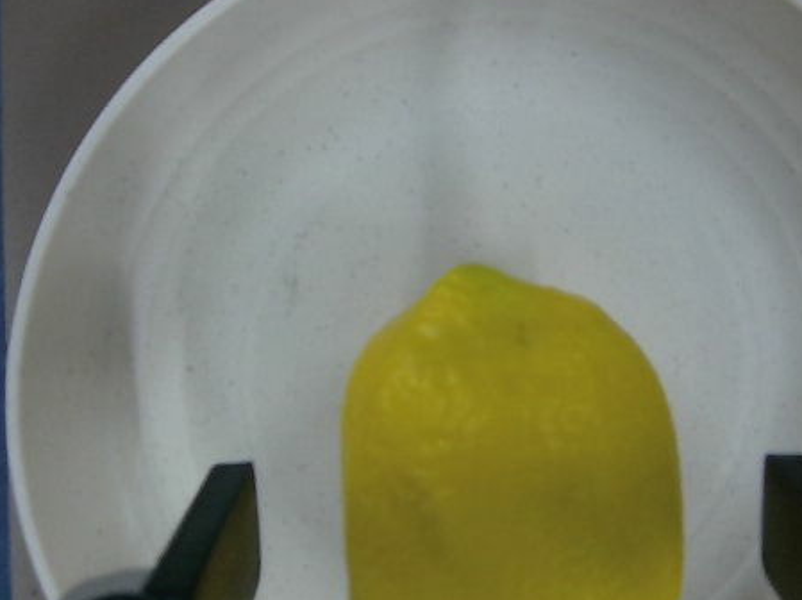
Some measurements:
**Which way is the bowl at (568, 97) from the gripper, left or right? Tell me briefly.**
Looks like right.

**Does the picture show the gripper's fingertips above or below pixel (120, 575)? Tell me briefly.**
The gripper's fingertips appear above pixel (120, 575) in the picture.

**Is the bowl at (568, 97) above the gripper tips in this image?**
Yes.

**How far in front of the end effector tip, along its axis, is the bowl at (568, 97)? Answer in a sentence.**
It's 34 millimeters.

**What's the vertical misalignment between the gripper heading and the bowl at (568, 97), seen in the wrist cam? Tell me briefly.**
Just 73 millimeters up.

